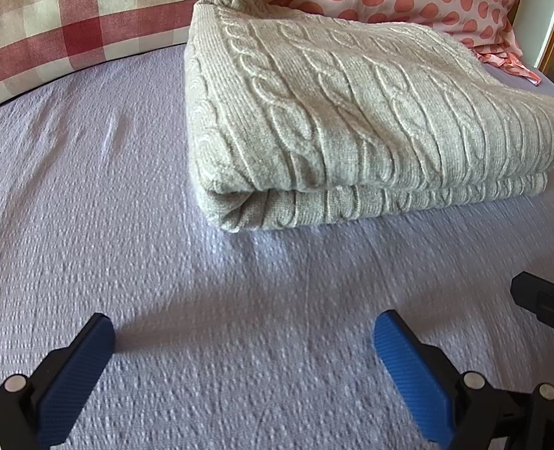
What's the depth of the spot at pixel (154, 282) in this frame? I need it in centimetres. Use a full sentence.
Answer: The spot at pixel (154, 282) appears at a camera distance of 11.4 cm.
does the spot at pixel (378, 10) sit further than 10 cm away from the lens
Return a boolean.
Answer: True
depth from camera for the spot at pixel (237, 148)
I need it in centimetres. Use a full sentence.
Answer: The z-distance from the camera to the spot at pixel (237, 148) is 9.7 cm.
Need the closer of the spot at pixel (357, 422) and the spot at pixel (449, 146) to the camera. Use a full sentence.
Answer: Checking the spot at pixel (357, 422) against the spot at pixel (449, 146), the one with less depth is the spot at pixel (357, 422).
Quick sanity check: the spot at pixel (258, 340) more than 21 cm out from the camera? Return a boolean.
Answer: False
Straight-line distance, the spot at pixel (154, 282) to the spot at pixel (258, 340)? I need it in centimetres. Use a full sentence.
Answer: The spot at pixel (154, 282) and the spot at pixel (258, 340) sit about 4.7 cm from each other.
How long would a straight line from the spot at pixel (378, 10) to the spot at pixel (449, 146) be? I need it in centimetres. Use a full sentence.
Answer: Between the spot at pixel (378, 10) and the spot at pixel (449, 146), the distance is 24.8 cm.
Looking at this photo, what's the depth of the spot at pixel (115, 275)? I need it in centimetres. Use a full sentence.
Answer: The spot at pixel (115, 275) has a depth from the camera of 11.4 cm.
